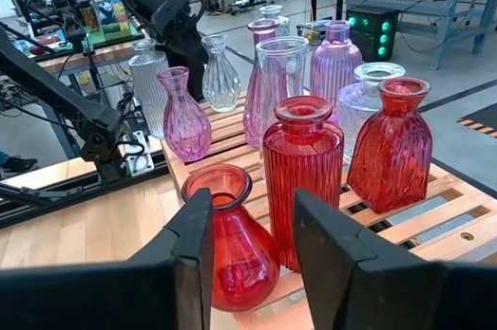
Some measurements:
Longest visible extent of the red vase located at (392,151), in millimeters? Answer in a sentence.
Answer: The longest visible dimension of the red vase located at (392,151) is 117 mm.
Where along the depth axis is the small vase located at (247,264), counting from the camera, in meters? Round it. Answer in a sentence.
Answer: The small vase located at (247,264) sits 0.20 m from the camera.
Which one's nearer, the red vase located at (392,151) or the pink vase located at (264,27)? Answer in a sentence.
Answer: Between the red vase located at (392,151) and the pink vase located at (264,27), the lens is nearest to the red vase.
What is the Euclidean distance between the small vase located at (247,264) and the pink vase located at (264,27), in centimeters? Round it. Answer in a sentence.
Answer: distance from the small vase located at (247,264) to the pink vase located at (264,27) is roughly 28 cm
